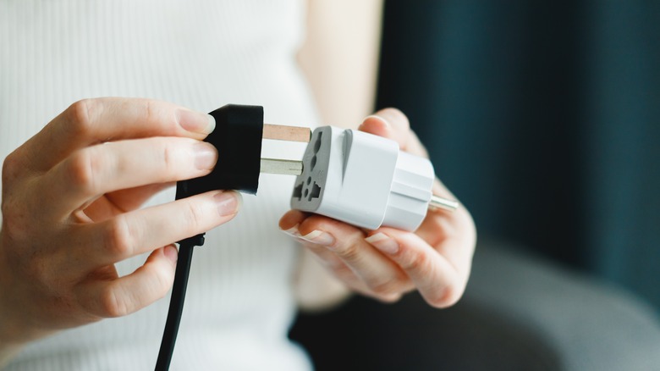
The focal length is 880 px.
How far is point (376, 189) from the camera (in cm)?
39.7
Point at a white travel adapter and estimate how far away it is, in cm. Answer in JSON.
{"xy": [364, 180], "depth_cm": 39.4}
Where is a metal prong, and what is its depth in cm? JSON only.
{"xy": [286, 133], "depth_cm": 38.3}
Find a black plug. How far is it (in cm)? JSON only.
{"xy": [242, 153], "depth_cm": 37.1}
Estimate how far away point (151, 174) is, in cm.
35.4
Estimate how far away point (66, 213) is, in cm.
35.8
